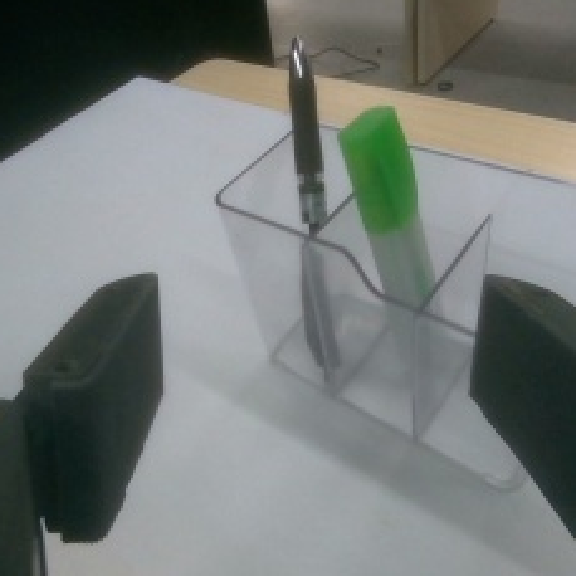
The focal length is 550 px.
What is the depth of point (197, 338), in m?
0.30
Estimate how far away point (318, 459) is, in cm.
23.6
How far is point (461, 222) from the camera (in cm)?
20.7
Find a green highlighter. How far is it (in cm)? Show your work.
Location: (373, 147)
Opposite edges: (363, 217), (416, 201)
Apparent size = √((416 - 363)² + (217 - 201)²) = 55 px
True size ≈ 2.0 cm
Distance from the camera = focal length · true size / apparent size = 550 · 2.0 / 55 = 20.0 cm
